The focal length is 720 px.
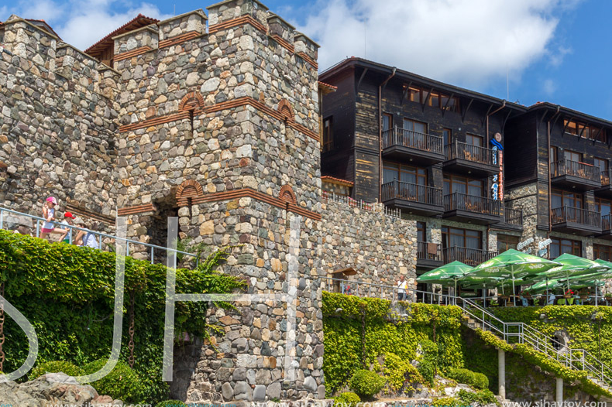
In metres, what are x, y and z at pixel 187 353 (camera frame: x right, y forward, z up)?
(-2.71, 16.43, -3.43)

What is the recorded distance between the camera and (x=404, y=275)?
105 ft

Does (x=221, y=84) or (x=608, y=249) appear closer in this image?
(x=221, y=84)

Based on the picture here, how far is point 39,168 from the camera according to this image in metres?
17.1

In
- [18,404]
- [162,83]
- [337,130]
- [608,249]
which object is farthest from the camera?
[608,249]

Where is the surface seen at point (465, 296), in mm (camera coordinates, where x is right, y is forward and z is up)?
(7595, 34311, -4432)

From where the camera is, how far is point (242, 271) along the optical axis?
16.4m

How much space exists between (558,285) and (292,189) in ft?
59.4

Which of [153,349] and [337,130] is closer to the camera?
[153,349]

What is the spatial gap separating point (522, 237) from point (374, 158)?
11409 millimetres

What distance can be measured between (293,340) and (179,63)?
7421 millimetres

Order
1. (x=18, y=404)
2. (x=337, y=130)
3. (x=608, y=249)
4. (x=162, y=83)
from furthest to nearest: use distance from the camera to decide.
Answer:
1. (x=608, y=249)
2. (x=337, y=130)
3. (x=162, y=83)
4. (x=18, y=404)

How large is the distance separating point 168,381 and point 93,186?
216 inches

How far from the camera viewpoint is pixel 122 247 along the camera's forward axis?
1550 cm

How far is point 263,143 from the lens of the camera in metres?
17.2

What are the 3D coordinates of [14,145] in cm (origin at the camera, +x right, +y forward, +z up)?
(-670, 1655, 133)

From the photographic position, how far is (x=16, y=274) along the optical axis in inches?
489

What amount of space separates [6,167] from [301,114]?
7335 millimetres

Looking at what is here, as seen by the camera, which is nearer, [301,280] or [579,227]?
[301,280]

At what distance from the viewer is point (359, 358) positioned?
71.7 feet

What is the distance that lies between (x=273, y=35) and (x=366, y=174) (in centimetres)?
1682

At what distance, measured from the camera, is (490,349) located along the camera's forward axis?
27.5m

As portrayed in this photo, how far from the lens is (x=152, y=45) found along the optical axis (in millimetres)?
18862
